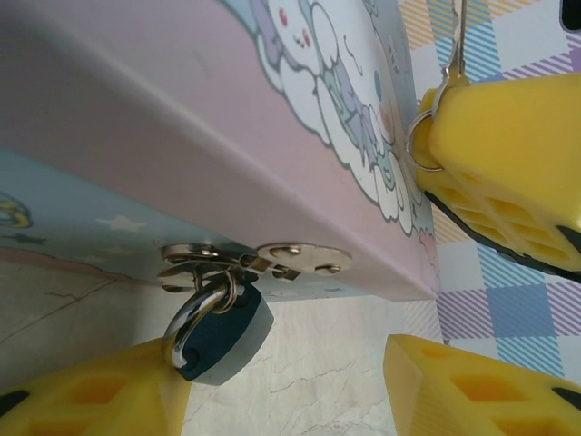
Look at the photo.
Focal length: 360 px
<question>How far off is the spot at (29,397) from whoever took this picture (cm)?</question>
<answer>6.1 cm</answer>
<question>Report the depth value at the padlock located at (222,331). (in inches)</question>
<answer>3.2 in</answer>
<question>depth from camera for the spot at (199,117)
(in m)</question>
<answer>0.031 m</answer>
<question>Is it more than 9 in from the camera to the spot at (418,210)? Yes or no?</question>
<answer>no</answer>
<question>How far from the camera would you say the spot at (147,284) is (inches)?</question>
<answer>4.2 in</answer>
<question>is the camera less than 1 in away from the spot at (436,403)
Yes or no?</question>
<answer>no</answer>
